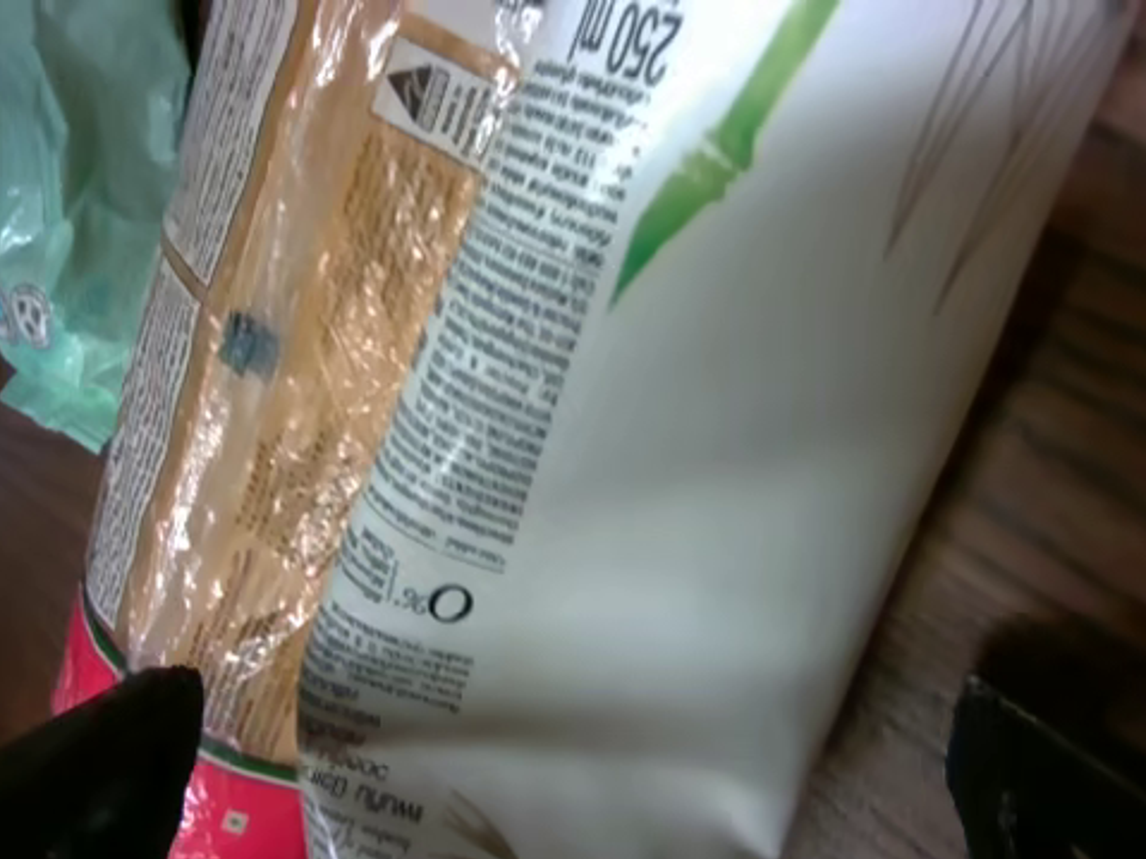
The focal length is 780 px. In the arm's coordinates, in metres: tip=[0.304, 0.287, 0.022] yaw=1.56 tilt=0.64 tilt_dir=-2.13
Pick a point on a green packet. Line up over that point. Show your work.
Green packet: at (63, 68)
Spot straight below the gripper: (567, 711)
Gap right in the image ~ -0.138 m
Gap up in the image ~ 0.104 m
Image right, in the arm's axes = (cos(yaw), sin(yaw)) = (cos(1.56), sin(1.56)) = (0.011, 1.000)
Image up, in the arm's axes = (-sin(yaw), cos(yaw)) = (-1.000, 0.011)
Move = gap right * image right + gap up * image up = -0.138 * (0.011, 1.000) + 0.104 * (-1.000, 0.011) = (-0.106, -0.137) m
Target = tip + move = (0.304, 0.287) + (-0.106, -0.137) = (0.198, 0.150) m
Length of the move = sqrt((-0.106)**2 + (-0.137)**2) = 0.173 m
Lined up already (within 0.02 m)? 0.173 >= 0.02, so no
